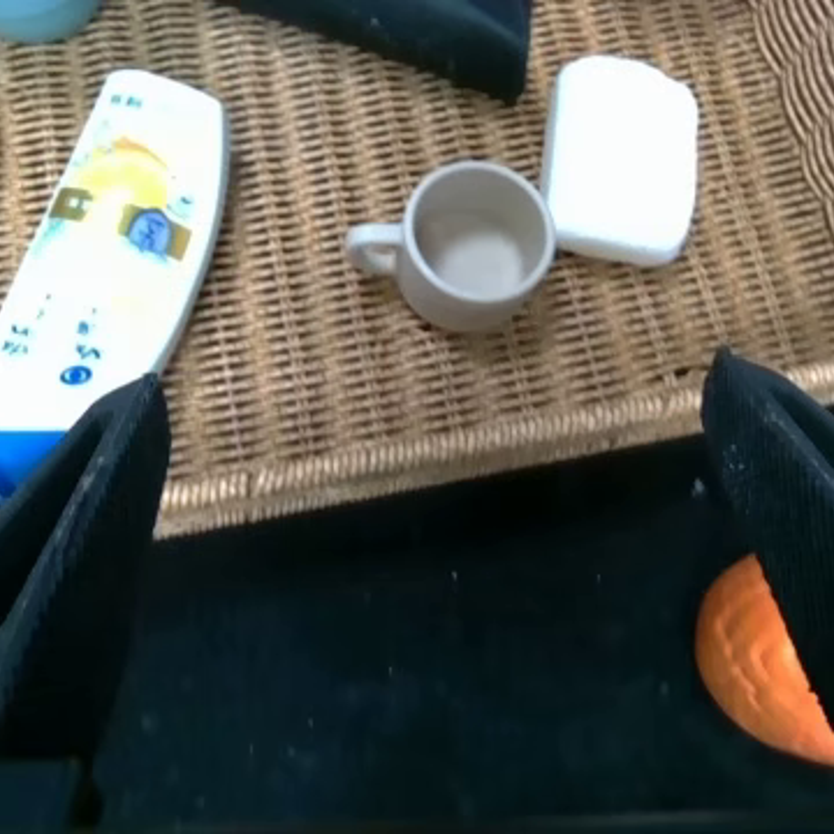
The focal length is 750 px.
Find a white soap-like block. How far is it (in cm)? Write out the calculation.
Pixel: (624, 114)
Opposite edges: (608, 258), (636, 61)
Size in pixels = sqrt((636 - 608)^2 + (258 - 61)^2) = 199 px
Real size ≈ 8.3 cm
Distance from the camera = focal length * real size / size in pixels = 750 * 8.3 / 199 = 31.3 cm
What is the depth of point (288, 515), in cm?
28.6
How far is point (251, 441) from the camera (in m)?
0.29
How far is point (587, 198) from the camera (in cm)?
28.9
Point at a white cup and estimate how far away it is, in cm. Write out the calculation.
Pixel: (464, 255)
Opposite edges: (408, 305), (509, 172)
Size in pixels = sqrt((509 - 408)^2 + (305 - 172)^2) = 167 px
Real size ≈ 6.1 cm
Distance from the camera = focal length * real size / size in pixels = 750 * 6.1 / 167 = 27.4 cm
